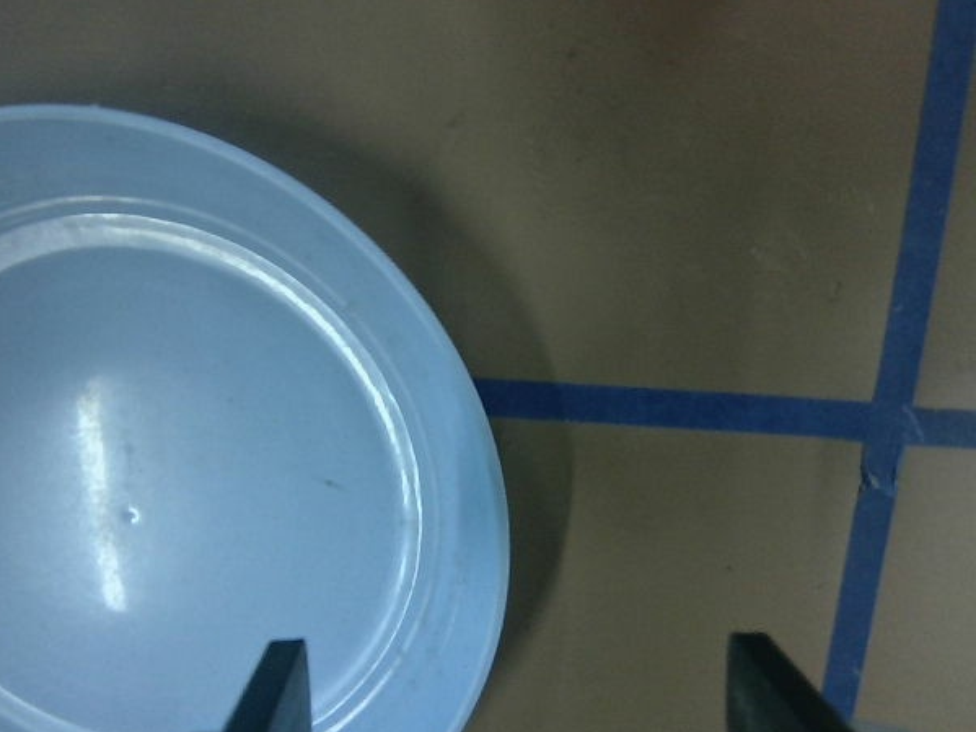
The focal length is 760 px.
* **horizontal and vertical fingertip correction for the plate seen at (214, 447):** Left by 7.4 centimeters / up by 3.8 centimeters.
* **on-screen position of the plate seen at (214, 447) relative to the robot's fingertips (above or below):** Above.
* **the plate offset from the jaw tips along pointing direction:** 3.9 centimeters.
